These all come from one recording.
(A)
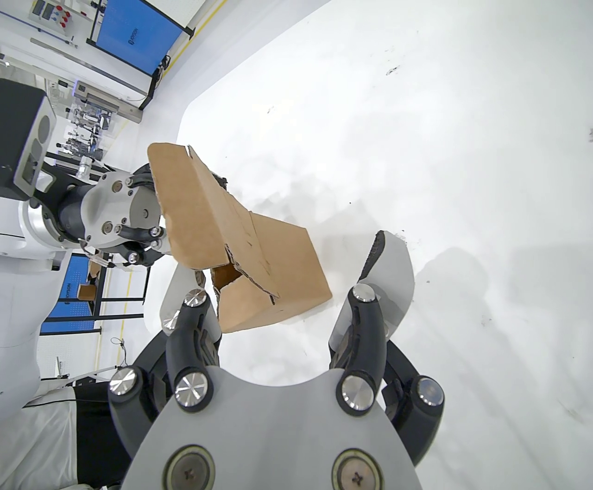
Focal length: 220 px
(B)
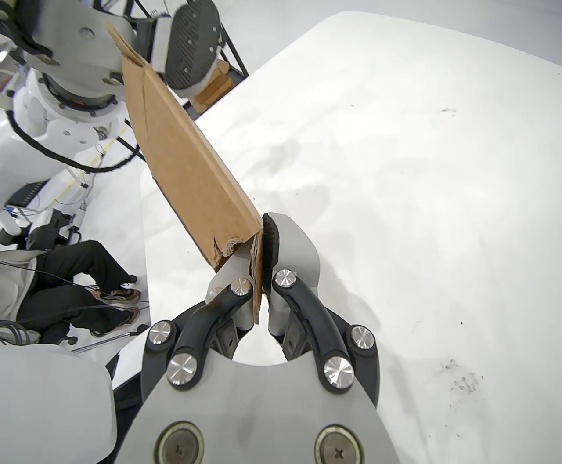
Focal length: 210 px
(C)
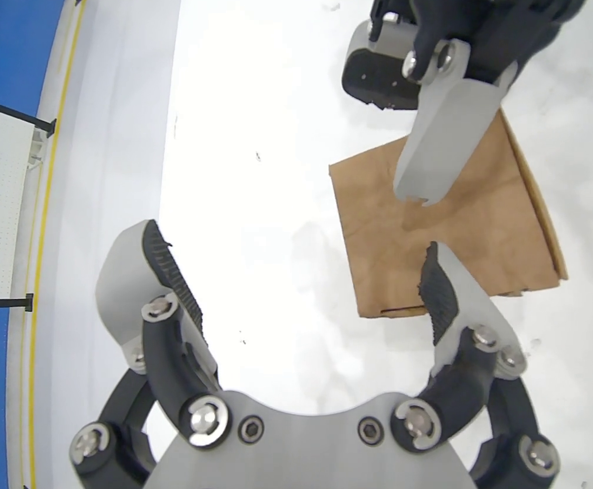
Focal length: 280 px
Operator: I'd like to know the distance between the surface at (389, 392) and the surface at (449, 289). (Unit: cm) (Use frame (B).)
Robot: As the crow flies, the surface at (389, 392) to the surface at (449, 289) is 9 centimeters.
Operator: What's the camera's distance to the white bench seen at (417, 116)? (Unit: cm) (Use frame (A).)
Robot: The distance from the camera to the white bench seen at (417, 116) is 18 centimeters.
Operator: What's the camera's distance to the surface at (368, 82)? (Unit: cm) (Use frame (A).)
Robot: The camera is separated from the surface at (368, 82) by 22 centimeters.
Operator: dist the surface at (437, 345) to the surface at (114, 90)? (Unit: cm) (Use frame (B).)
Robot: The direct distance between the surface at (437, 345) and the surface at (114, 90) works out to 32 centimeters.
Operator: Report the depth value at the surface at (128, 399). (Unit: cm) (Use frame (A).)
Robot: Along the camera's viewing axis, the surface at (128, 399) is 6 centimeters out.
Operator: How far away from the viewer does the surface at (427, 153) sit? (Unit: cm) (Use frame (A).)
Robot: Looking through the camera, the surface at (427, 153) is about 17 centimeters away.
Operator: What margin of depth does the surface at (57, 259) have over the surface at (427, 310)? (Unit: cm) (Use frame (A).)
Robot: Relative to the surface at (427, 310), the surface at (57, 259) is further back by 11 centimeters.
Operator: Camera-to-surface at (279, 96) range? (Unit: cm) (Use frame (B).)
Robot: Measured from the camera, the surface at (279, 96) is 38 centimeters away.
